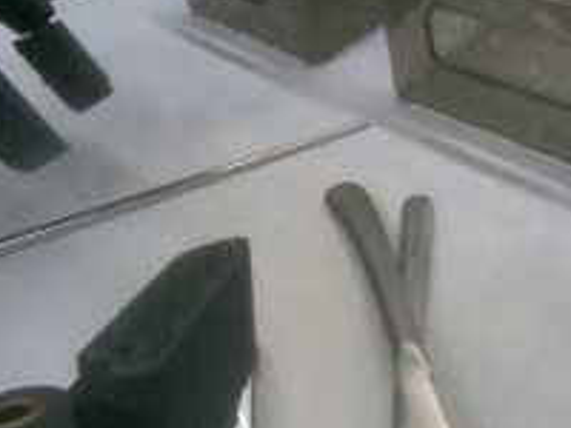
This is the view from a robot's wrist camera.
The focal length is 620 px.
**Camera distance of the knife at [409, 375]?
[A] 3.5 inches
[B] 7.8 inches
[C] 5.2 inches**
B

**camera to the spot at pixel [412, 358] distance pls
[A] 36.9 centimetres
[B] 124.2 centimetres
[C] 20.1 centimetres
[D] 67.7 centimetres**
C

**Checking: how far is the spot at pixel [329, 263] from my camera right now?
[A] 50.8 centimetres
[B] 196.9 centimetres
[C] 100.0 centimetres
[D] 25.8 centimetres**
D

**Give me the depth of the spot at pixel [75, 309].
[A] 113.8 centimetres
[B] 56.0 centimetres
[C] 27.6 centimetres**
C

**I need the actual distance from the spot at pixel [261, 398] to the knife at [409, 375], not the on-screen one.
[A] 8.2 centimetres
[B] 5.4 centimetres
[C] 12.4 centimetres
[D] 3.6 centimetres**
B

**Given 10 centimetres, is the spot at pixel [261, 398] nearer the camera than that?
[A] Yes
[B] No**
B

